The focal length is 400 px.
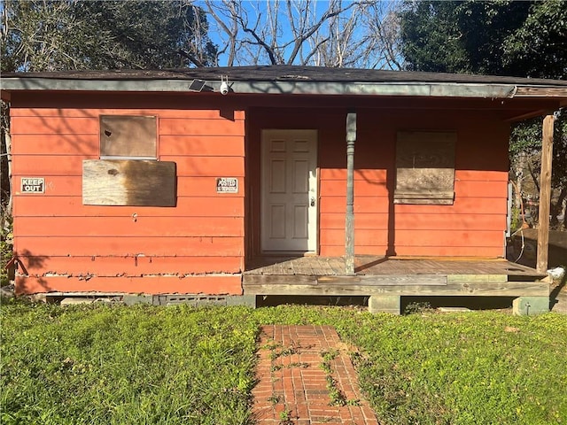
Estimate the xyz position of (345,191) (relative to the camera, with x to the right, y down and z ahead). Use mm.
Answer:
(1028, -348, 6746)

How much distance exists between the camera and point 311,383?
3.39m

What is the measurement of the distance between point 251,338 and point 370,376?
4.35ft

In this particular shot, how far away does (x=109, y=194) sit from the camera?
5.45 m

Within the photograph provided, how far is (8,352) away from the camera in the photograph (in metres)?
3.74

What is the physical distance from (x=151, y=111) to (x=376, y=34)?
71.8 feet

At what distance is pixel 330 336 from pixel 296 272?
49.2 inches

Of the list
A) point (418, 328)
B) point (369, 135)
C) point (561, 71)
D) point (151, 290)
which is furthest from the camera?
point (561, 71)

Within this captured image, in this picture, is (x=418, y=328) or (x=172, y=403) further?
(x=418, y=328)

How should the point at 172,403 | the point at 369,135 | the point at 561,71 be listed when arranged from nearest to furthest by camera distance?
the point at 172,403, the point at 369,135, the point at 561,71

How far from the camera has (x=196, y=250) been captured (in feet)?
18.2

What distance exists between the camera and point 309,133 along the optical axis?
6.87 m

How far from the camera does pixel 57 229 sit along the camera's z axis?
5.45 meters

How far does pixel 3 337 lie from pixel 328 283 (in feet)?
12.2

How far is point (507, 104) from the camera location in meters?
5.96

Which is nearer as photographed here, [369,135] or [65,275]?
[65,275]

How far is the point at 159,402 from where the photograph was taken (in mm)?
2926

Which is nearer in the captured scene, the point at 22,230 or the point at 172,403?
the point at 172,403

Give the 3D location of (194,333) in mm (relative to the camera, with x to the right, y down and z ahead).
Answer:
(-952, 1293, 4320)

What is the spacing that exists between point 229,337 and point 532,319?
398 cm

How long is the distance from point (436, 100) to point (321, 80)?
1797 mm

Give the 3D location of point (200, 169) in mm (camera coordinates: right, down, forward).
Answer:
(-1128, -585, 5504)

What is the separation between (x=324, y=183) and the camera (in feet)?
22.2
